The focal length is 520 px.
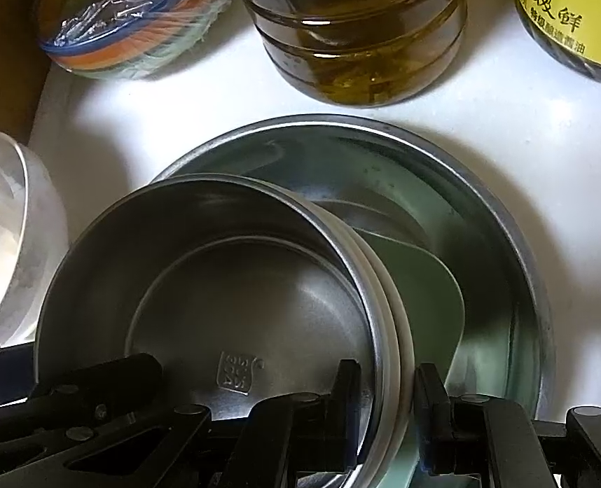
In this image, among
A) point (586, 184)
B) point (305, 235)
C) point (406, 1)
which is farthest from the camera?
point (586, 184)

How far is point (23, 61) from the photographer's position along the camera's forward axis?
1.028 ft

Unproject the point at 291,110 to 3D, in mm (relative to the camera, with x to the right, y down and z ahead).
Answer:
(-6, -72, 281)

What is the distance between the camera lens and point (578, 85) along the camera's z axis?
0.238 metres

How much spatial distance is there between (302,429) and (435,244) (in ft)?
0.461

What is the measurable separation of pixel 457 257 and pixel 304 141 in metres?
0.085

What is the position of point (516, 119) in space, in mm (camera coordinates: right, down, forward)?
(106, -64, 243)

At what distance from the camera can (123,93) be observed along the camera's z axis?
32.2 cm

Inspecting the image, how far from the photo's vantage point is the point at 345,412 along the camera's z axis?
10.2cm

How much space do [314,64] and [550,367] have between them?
0.555ft

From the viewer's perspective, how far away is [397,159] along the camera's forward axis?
8.65 inches

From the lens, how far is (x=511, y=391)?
0.595 ft

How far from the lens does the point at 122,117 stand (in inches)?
12.45

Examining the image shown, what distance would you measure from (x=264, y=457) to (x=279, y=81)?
0.246 m

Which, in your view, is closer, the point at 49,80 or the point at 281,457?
the point at 281,457

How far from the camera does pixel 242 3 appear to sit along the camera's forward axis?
1.024ft

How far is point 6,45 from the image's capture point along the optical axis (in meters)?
0.292

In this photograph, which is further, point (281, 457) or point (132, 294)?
point (132, 294)

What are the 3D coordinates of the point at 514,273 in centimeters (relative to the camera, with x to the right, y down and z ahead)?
(8.0, 1.1, 18.8)

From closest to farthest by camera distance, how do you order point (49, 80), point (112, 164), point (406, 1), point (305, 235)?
point (305, 235), point (406, 1), point (112, 164), point (49, 80)

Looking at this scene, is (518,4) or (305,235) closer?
(305,235)

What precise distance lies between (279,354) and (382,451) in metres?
0.054

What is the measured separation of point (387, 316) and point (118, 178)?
224 millimetres
